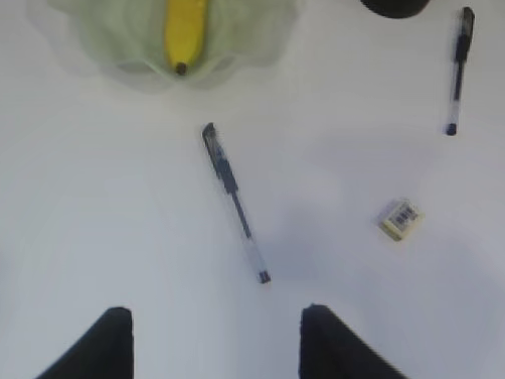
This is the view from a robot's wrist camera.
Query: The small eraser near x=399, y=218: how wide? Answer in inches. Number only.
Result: 0.9
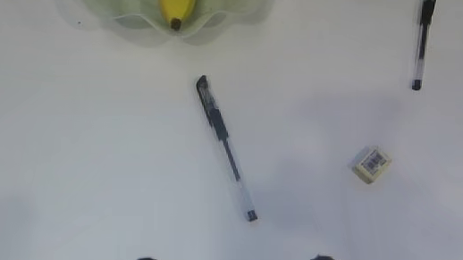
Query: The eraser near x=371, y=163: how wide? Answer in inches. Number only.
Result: 0.9
